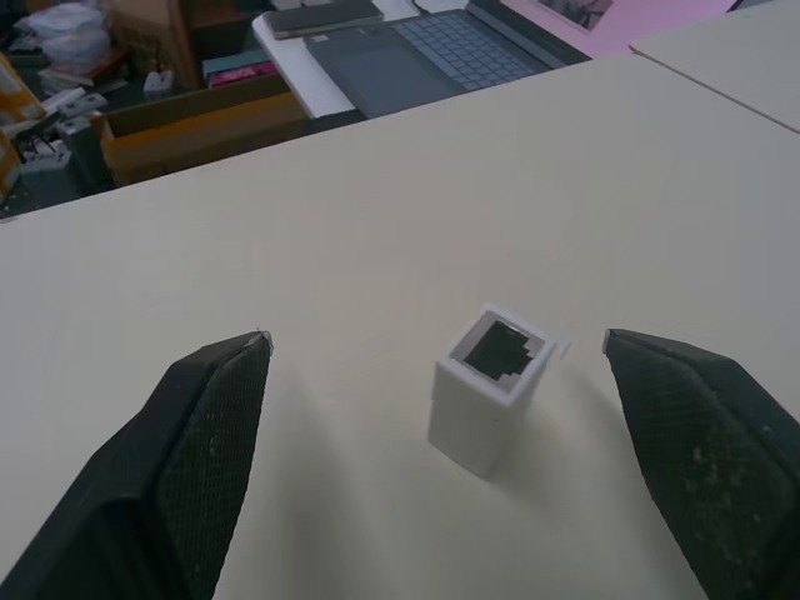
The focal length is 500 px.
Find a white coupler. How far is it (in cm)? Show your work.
Pixel: (490, 389)
Endpoints: (435, 366), (520, 408)
Span in pixels = √((520 − 435)² + (408 − 366)²) = 95 px
True span ≈ 1.7 cm
Depth = focal length × true span ÷ span in pixels = 500 × 1.7 ÷ 95 = 8.9 cm
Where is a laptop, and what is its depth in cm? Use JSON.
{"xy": [425, 51], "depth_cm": 52.4}
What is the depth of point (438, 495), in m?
0.108
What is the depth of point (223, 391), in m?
0.076
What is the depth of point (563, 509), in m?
0.106
